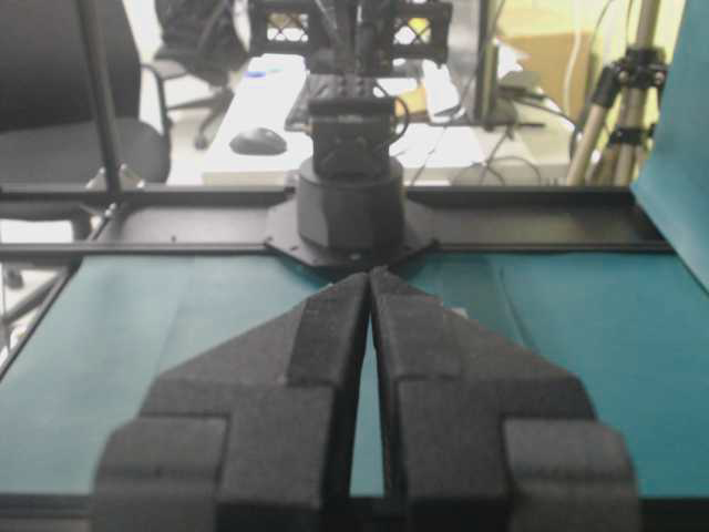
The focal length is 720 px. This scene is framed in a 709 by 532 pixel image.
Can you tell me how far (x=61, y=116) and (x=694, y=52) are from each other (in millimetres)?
1404

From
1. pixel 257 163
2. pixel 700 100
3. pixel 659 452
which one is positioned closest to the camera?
pixel 659 452

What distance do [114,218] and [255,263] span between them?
0.606ft

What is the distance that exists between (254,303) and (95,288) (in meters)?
0.148

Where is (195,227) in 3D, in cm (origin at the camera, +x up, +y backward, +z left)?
(5.2, -77.0, 16.5)

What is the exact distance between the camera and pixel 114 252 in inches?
27.82

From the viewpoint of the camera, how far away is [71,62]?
1611 mm

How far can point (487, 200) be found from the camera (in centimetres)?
84.0

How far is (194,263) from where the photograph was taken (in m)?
0.697

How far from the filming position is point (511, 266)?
27.93 inches

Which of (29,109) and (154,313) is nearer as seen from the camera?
(154,313)

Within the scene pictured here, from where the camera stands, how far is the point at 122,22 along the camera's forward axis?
1.537 metres

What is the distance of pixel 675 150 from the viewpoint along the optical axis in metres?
0.724

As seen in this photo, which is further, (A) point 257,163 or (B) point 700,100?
(A) point 257,163

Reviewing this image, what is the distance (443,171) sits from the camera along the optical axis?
5.014 ft

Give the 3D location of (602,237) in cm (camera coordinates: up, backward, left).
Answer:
(4.2, -77.8, -27.2)

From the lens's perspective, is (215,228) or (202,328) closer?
(202,328)

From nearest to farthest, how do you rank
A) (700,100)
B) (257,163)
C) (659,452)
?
(659,452)
(700,100)
(257,163)

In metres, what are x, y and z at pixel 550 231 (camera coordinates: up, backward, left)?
(0.049, -0.787, -0.219)

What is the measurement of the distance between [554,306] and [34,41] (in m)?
1.358

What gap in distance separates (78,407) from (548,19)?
2148 mm

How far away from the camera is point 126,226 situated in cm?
76.6

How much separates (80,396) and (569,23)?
2.165 metres
